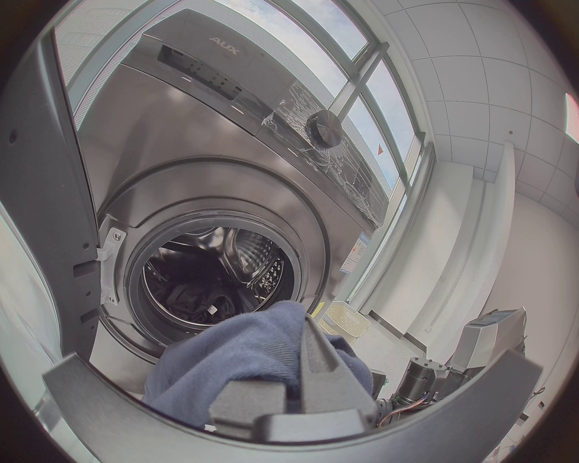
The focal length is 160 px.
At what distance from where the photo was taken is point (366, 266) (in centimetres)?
186.2

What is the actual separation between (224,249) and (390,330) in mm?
2296

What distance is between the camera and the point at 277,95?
0.533 feet

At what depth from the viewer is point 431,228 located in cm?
167.4

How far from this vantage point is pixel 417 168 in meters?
1.851

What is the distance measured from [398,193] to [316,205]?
217.4 centimetres

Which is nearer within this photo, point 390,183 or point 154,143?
point 154,143

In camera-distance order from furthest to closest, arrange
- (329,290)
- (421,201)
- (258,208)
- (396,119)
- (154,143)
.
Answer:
(421,201)
(396,119)
(329,290)
(258,208)
(154,143)

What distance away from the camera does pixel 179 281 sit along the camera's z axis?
42.0 centimetres

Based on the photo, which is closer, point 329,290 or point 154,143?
point 154,143

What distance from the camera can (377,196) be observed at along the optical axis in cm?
33.8

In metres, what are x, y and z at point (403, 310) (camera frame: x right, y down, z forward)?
(1.490, 1.030, 1.608)

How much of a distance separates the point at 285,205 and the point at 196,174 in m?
0.134

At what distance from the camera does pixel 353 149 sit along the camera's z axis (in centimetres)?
26.3

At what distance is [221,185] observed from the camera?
18.9cm

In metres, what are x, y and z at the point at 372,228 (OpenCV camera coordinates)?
(0.217, -0.007, 0.375)

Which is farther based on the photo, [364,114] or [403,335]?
[403,335]

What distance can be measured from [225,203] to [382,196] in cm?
36.1

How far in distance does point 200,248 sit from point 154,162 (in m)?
0.378

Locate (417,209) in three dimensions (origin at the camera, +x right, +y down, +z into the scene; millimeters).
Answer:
(1829, -308, 1836)

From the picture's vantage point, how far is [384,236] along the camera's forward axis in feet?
6.071

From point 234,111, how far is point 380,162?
1826 millimetres

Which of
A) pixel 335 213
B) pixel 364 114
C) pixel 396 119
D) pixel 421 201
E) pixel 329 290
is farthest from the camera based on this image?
pixel 421 201
